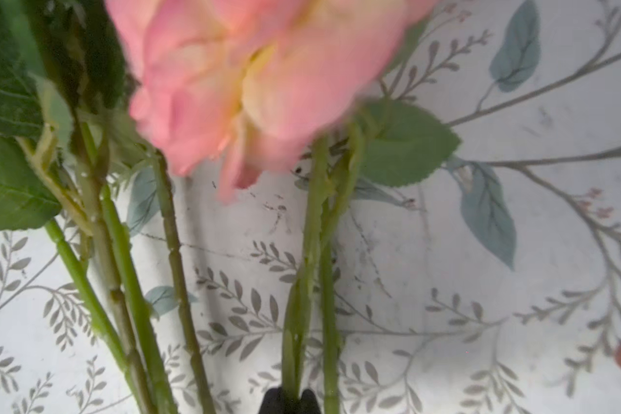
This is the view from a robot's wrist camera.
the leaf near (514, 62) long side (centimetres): 2.9
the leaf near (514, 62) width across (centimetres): 1.3
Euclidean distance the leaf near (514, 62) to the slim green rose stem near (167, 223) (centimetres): 13.9
